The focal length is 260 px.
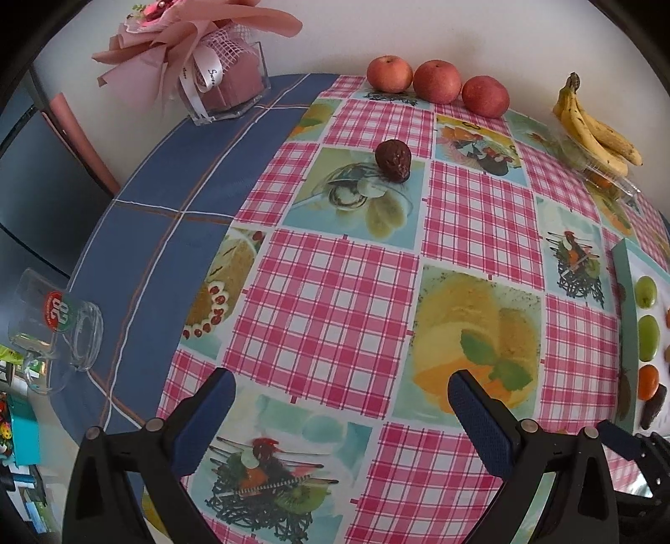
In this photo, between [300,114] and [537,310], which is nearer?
[537,310]

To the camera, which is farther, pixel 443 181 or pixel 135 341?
pixel 443 181

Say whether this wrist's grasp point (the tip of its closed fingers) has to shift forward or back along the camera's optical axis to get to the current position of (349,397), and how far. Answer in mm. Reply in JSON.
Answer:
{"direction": "forward", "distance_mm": 23}

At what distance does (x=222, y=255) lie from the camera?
20.2cm

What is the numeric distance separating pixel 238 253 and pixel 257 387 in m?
0.11

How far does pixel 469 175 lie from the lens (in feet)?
0.71

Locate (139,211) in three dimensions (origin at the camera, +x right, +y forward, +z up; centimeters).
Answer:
(-25.7, 24.4, 10.6)

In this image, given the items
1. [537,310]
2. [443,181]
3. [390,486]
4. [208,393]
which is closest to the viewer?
[208,393]

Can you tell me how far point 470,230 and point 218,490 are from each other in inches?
11.27

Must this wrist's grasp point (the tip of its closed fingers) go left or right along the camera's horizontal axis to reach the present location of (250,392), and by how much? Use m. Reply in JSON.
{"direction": "left", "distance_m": 0.060}

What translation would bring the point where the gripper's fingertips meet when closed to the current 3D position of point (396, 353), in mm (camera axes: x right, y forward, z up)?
(38, 32, -4)

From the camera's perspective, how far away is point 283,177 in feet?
0.76

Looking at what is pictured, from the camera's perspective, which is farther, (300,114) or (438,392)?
(300,114)

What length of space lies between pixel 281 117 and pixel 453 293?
1.017 feet

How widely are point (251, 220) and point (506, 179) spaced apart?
0.858ft

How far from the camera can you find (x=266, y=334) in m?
0.17

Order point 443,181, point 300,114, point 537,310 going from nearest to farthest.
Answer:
point 537,310 < point 443,181 < point 300,114

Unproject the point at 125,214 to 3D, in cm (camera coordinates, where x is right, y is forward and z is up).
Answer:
(-29.1, 24.7, 10.9)

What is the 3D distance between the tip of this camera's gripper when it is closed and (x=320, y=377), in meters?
0.04

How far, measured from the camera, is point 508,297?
0.17m

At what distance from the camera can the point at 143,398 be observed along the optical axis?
6.23 inches

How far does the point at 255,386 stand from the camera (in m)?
0.16

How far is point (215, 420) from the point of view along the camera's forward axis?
0.08 metres

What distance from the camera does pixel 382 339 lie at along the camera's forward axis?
0.17m

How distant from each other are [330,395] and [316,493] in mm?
70

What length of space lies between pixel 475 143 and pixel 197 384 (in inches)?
14.58

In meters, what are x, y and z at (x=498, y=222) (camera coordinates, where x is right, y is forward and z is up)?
(0.145, 0.196, 0.066)
